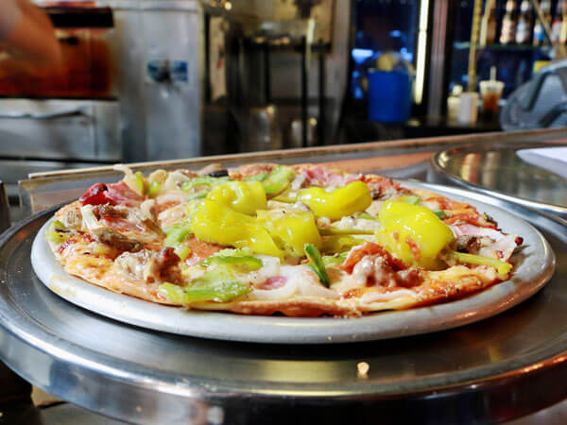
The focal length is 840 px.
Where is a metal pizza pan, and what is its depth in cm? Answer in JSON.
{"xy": [311, 330], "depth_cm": 38.4}
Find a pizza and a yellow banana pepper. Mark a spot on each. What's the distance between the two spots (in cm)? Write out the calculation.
Pizza: at (280, 243), depth ~ 49.1 cm
Yellow banana pepper: at (231, 229), depth ~ 49.7 cm
Difference across the image ~ 3.0 cm
Depth difference = 49.7 - 49.1 = 0.6 cm
Straight-line distance = sqrt(difference across the image**2 + depth difference**2) = sqrt(3.0**2 + 0.6**2) = 3.1 cm
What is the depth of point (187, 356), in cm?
38.3
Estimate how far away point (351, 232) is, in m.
0.520
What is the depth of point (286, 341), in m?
0.383
